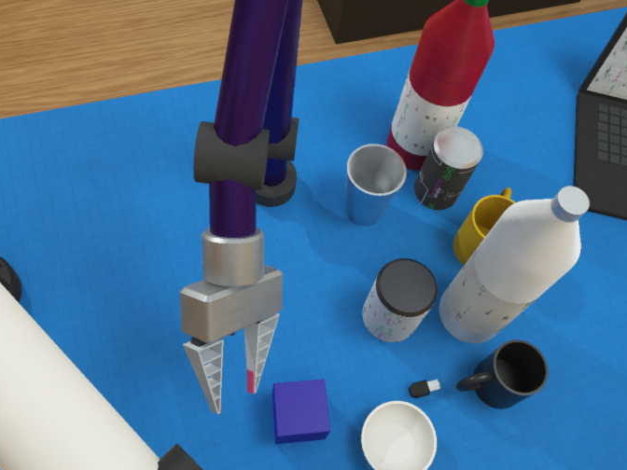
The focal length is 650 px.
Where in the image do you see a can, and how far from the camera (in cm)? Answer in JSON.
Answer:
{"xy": [399, 299], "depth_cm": 74.4}

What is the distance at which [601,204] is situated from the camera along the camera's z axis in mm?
945

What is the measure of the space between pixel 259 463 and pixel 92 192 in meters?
0.425

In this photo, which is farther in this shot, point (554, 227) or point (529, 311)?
point (529, 311)

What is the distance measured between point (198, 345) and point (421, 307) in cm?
27.6

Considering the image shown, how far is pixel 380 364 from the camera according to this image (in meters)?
0.822

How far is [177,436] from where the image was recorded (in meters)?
0.763

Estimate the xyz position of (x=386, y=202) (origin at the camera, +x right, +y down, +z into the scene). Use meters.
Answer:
(0.096, -0.042, 0.838)

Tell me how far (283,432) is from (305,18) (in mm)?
1564

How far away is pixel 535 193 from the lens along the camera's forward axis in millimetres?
957

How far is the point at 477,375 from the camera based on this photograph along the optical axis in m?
0.754

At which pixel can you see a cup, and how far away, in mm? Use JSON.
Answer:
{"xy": [372, 177], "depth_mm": 893}

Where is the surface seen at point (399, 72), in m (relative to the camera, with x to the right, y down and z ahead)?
(0.139, -0.262, 1.036)

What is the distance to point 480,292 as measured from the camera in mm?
724

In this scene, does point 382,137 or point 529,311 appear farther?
point 382,137

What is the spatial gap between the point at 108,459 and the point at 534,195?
79.9 cm

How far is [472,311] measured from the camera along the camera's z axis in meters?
0.767

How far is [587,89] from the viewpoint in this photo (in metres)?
1.028
